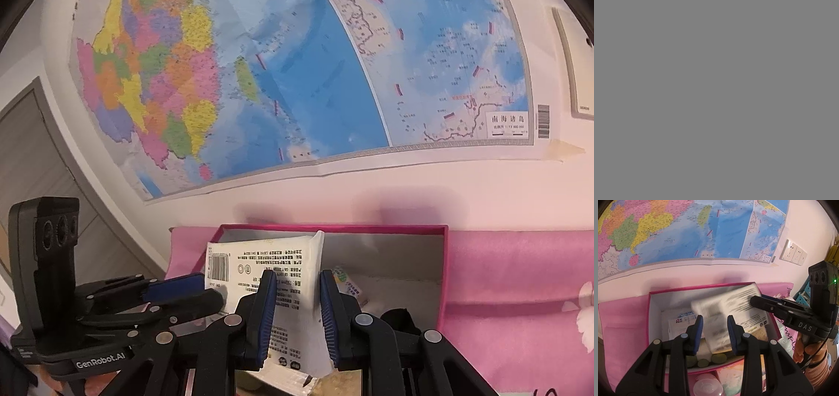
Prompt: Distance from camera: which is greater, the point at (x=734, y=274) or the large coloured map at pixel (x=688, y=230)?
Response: point at (x=734, y=274)

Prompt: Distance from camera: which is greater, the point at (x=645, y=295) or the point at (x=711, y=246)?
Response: point at (x=645, y=295)

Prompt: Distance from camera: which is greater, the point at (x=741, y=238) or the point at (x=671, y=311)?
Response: point at (x=671, y=311)

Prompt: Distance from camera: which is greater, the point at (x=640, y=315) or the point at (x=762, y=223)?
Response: point at (x=640, y=315)

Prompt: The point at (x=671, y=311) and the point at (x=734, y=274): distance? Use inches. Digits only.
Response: 8.7

